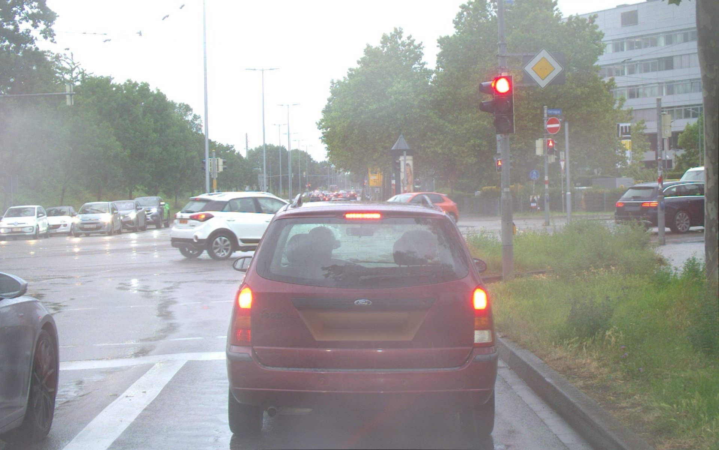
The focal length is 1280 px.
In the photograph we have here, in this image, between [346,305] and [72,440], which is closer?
[346,305]

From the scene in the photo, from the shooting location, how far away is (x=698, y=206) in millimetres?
8196

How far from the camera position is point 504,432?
753cm

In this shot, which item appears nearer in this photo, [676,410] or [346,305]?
[346,305]

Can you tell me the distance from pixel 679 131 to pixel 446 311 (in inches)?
82.6

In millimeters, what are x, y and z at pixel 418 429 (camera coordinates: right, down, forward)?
(379, 1289, 7992)

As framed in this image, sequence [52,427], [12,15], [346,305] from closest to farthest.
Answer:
1. [346,305]
2. [52,427]
3. [12,15]

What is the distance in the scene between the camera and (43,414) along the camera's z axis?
7714 mm

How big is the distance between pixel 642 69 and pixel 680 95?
29cm

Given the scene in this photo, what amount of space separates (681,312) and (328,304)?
569cm

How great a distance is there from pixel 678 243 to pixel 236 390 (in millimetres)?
3010

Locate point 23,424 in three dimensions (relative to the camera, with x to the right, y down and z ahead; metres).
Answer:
(-1.86, 1.13, 7.15)

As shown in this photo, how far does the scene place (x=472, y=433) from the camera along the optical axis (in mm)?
8064

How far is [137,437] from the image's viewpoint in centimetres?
806

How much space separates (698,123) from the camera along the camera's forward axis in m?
8.17

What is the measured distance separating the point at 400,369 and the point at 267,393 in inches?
30.0

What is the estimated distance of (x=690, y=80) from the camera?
26.9 feet

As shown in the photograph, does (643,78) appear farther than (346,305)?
Yes

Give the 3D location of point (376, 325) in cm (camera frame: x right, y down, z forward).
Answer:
(11, 59, 734)

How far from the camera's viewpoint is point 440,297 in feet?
24.0

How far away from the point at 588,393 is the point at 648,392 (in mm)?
456

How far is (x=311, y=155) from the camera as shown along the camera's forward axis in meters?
7.34

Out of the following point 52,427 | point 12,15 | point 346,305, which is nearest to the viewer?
point 346,305
